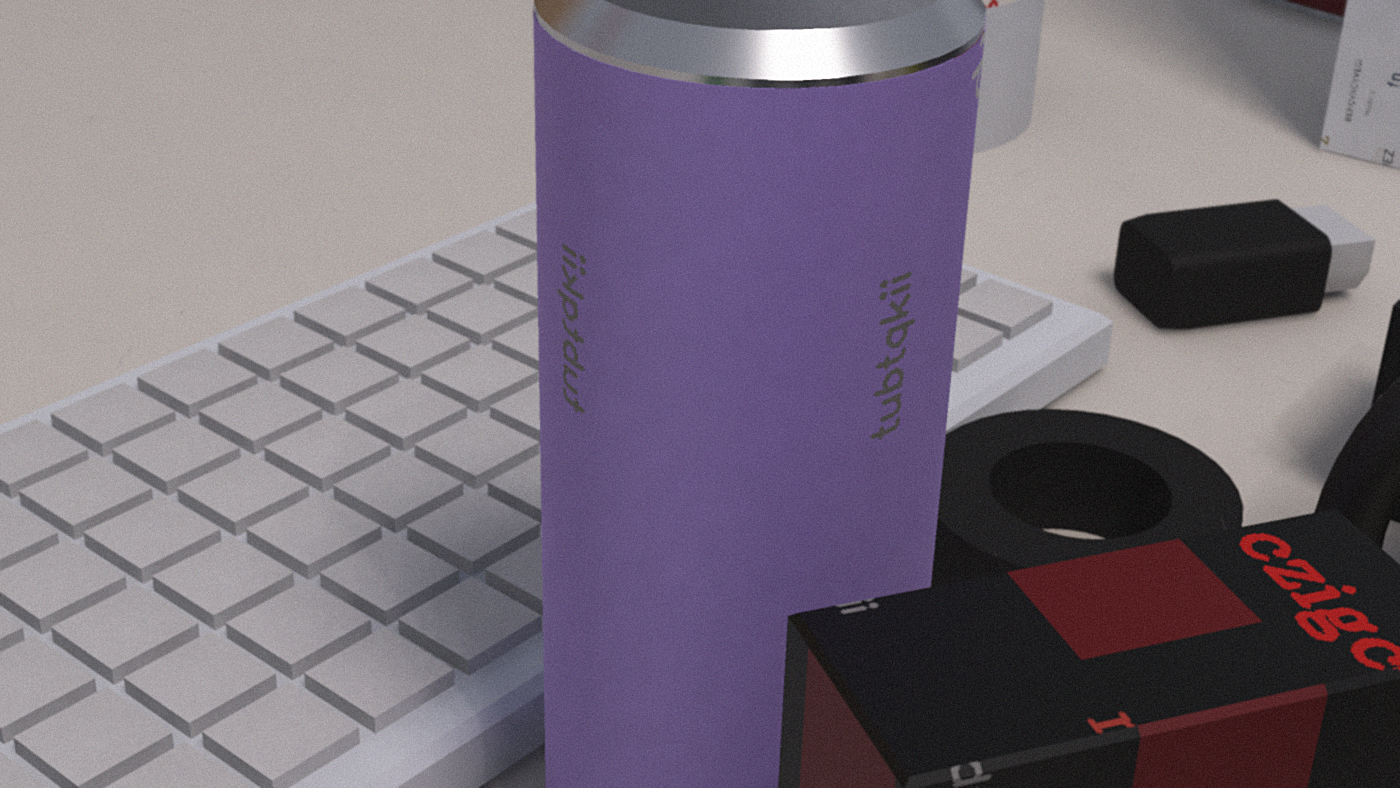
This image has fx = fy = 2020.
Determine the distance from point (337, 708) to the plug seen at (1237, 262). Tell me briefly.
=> About 23.3 centimetres apart.
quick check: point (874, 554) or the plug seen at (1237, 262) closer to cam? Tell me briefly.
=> Closer: point (874, 554)
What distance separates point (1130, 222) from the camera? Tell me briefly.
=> It's about 45.5 centimetres away.
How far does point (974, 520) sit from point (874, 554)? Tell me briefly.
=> They're about 9.8 centimetres apart.
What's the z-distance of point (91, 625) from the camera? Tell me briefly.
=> Its depth is about 31.6 centimetres.
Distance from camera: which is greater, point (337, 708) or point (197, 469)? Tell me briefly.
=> Point (197, 469), it's more distant.
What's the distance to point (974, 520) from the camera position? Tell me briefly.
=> Its depth is about 34.5 centimetres.
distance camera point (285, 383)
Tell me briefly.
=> Approximately 38.7 centimetres.
